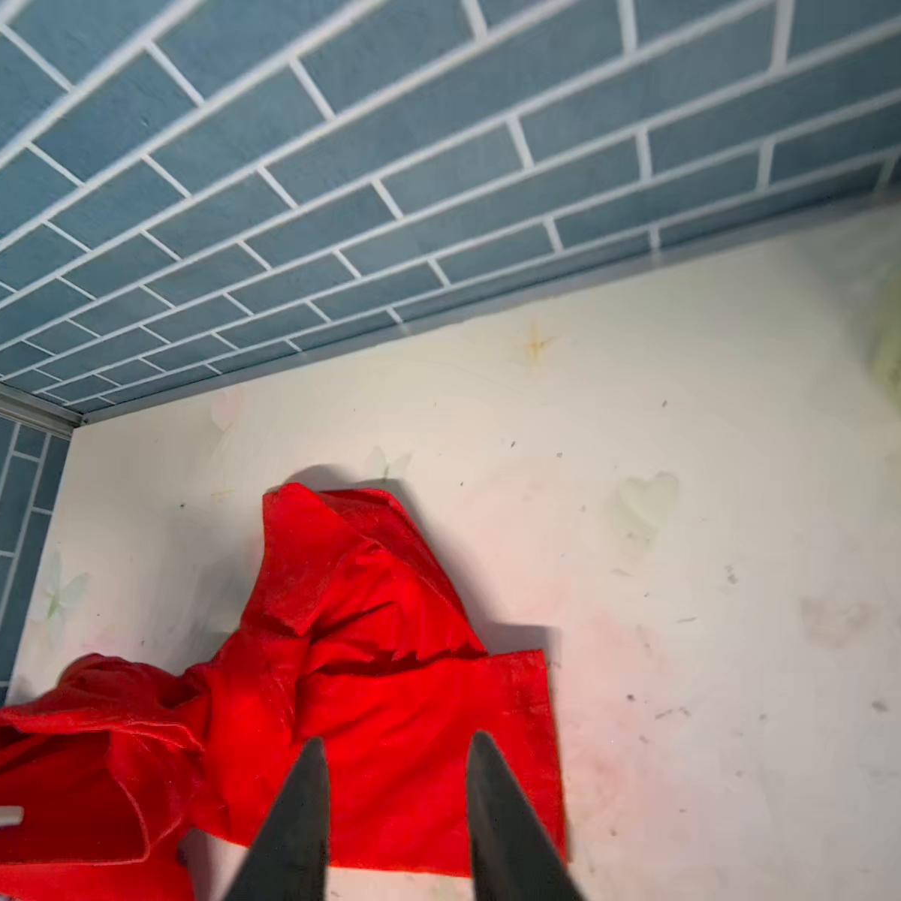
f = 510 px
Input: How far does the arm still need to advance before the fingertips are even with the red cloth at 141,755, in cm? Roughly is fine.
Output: approximately 15 cm
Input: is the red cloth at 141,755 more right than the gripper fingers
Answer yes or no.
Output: no
